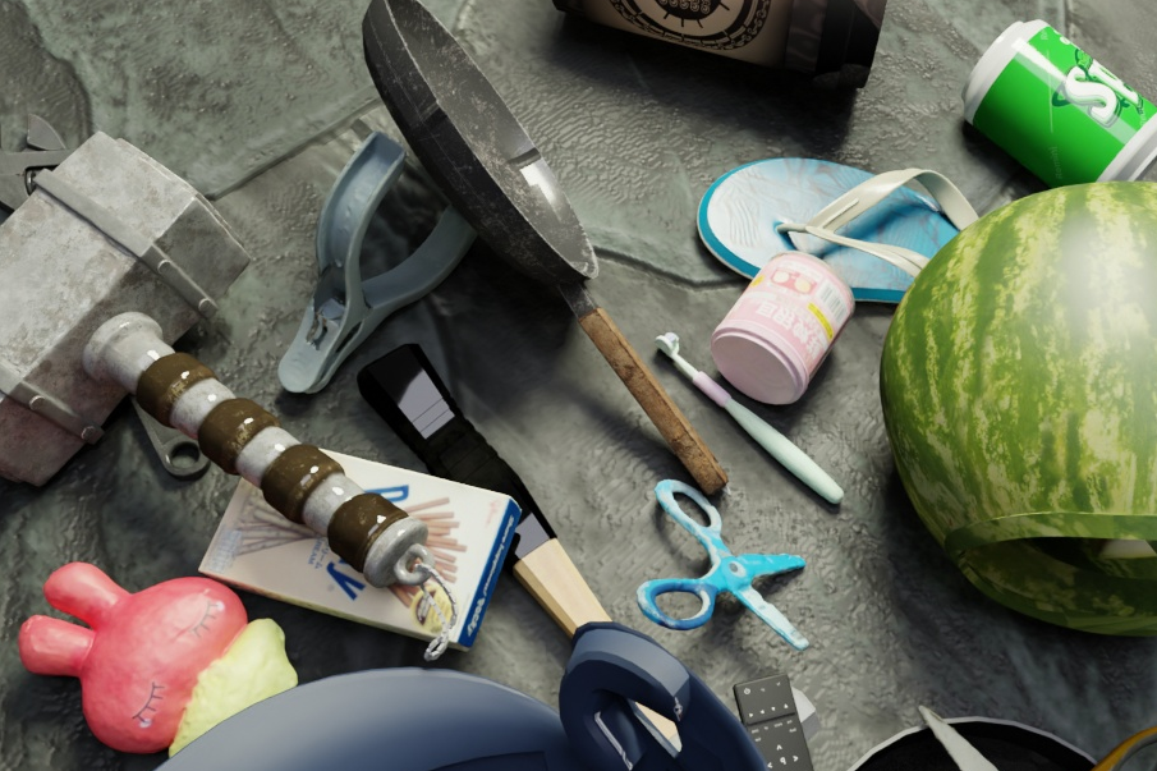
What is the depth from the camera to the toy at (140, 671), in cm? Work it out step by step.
Opposite edges: (17, 643), (298, 678)
Real size parallel to the image plane ≈ 14.2 cm
Size in the image = sqrt((298 - 17)^2 + (678 - 643)^2) = 283 px
Focal length ≈ 1170 px
Depth = focal length * real size / size in the image = 1170 * 14.2 / 283 = 58.7 cm
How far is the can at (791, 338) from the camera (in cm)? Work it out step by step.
Opposite edges: (822, 260), (741, 393)
Real size parallel to the image plane ≈ 9.8 cm
Size in the image = sqrt((822 - 741)^2 + (393 - 260)^2) = 156 px
Depth = focal length * real size / size in the image = 1170 * 9.8 / 156 = 73.5 cm
